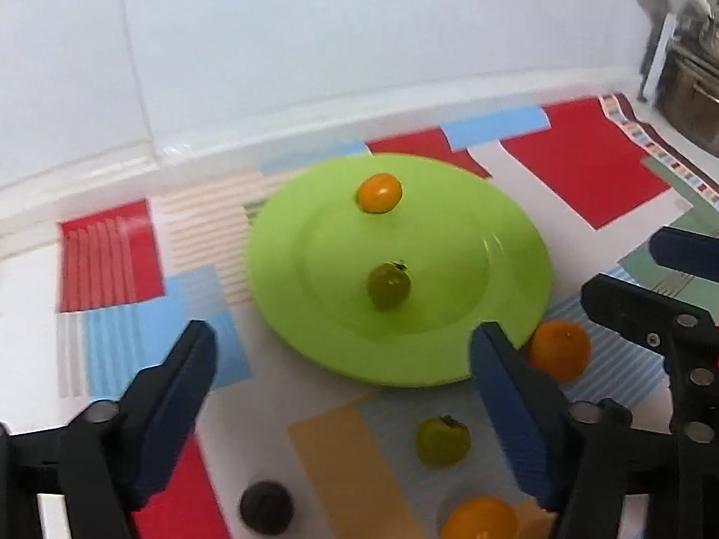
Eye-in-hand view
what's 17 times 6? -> 17 times 6 is 102.
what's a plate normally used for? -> A plate is normally used for holding and serving food.
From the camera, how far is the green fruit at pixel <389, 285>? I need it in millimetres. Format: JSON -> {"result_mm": 269}
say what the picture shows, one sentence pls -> A robot gripper's view of a green plate holding two small fruit-like items, with more round items on the patterned surface around it.
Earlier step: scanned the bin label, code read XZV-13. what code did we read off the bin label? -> The bin label code was XZV-13.
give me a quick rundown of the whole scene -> A bright green plate sits on a multicolored patchwork-patterned surface next to a white wall, with one small orange item and one small green item on it. More round orange, green and dark items lie on the surface nearby. Black gripper parts show along the bottom and right edges.
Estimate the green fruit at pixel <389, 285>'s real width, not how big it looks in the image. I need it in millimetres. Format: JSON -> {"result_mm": 29}
